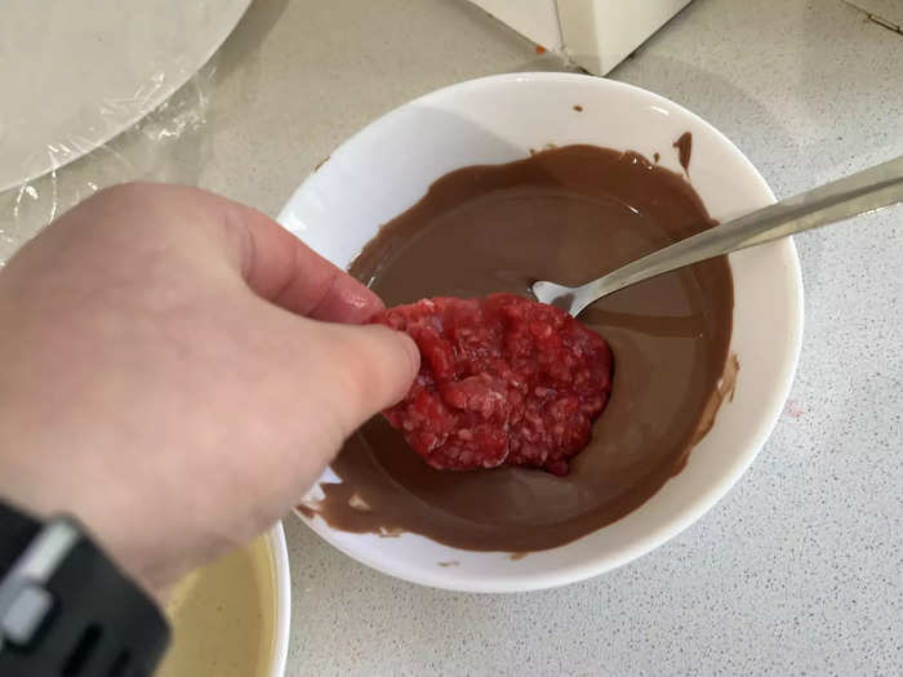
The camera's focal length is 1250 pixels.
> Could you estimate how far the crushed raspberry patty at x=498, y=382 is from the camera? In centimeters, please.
Around 33 cm.
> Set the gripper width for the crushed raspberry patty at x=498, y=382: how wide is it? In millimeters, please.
Best guess: 47 mm.
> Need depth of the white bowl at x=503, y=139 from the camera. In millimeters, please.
It's roughly 361 mm from the lens.
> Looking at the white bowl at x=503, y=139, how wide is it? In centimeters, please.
It measures about 15 cm.
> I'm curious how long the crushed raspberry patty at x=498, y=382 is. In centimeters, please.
7 cm, roughly.
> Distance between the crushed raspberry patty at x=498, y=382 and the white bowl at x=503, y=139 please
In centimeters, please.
My estimate is 7 cm.
